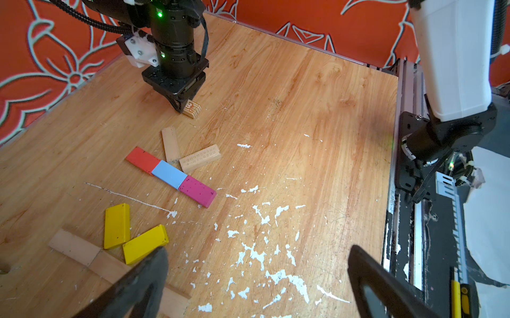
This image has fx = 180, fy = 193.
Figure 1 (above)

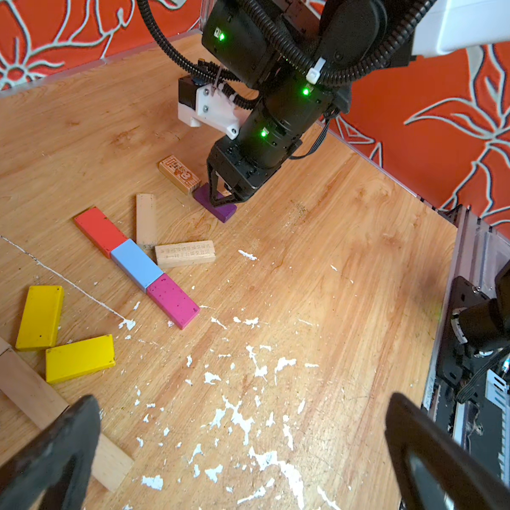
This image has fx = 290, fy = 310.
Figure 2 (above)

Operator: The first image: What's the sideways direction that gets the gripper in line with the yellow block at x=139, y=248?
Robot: Left
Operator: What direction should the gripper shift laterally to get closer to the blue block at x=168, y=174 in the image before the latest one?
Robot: Left
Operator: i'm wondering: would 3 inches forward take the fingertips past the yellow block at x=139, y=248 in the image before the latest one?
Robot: No
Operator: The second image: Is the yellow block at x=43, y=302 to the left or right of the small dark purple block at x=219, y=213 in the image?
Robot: Left
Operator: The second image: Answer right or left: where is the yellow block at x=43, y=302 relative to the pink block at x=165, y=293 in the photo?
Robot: Left
